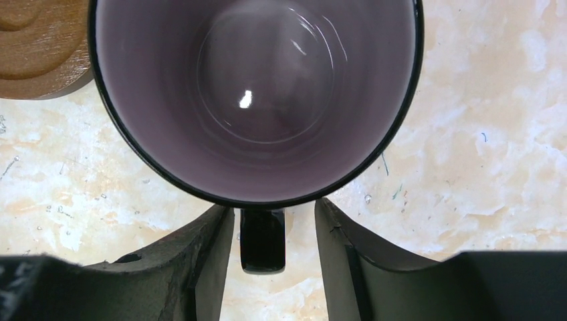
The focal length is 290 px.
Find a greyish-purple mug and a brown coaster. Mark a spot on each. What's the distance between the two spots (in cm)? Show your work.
Greyish-purple mug: at (257, 89), depth ≈ 15.9 cm
Brown coaster: at (44, 47), depth ≈ 15.0 cm
Offset in the image plane ≈ 11.3 cm
Depth offset = 15.9 − 15.0 = 0.9 cm
Straight-line distance = √(offset in the image plane² + depth offset²) = √(11.3² + 0.9²) = 11.3 cm
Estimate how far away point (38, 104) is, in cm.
16.5
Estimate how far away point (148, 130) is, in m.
0.087
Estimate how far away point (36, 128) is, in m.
0.167
